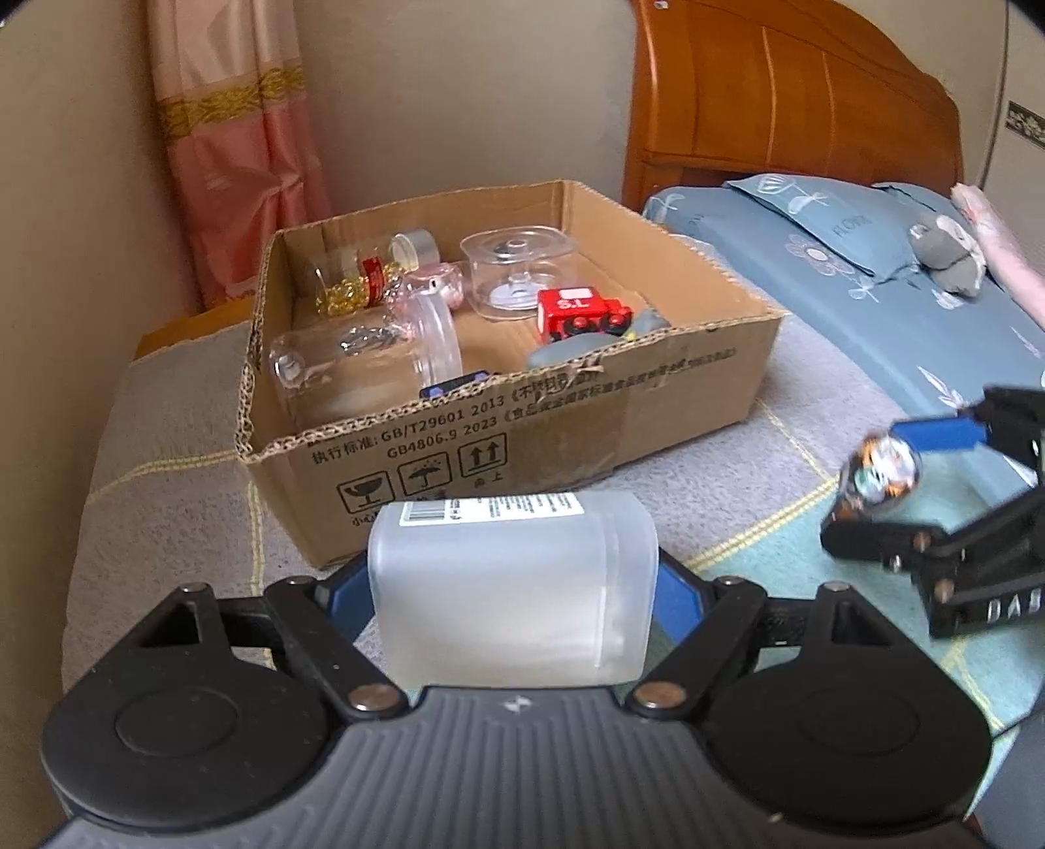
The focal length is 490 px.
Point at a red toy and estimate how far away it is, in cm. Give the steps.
Position in the image: (582, 314)
Edge pixels: (538, 316), (631, 308)
Apparent size = sqrt((631 - 538)^2 + (316 - 308)^2) = 93 px
True size: about 5.4 cm
Depth = focal length * true size / apparent size = 490 * 5.4 / 93 = 28.5 cm
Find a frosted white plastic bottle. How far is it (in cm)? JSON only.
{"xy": [516, 588], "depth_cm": 11.4}
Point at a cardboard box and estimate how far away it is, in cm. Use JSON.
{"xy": [588, 418], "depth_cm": 20.2}
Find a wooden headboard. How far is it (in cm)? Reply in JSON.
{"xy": [784, 98], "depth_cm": 85.1}
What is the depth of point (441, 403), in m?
0.16
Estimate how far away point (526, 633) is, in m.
0.12
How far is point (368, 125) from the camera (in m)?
0.82
